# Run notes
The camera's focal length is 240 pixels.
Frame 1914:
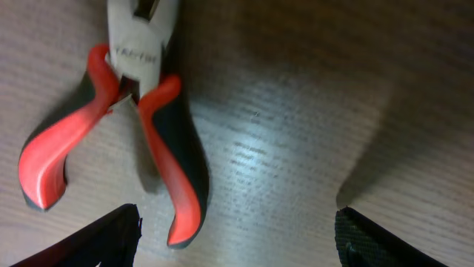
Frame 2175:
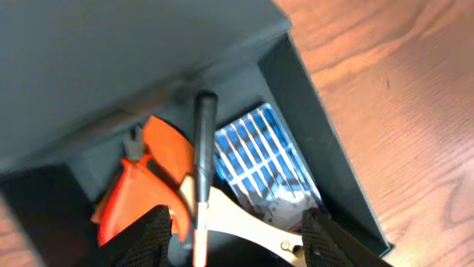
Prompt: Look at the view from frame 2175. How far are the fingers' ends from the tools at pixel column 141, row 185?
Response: 0.119 m

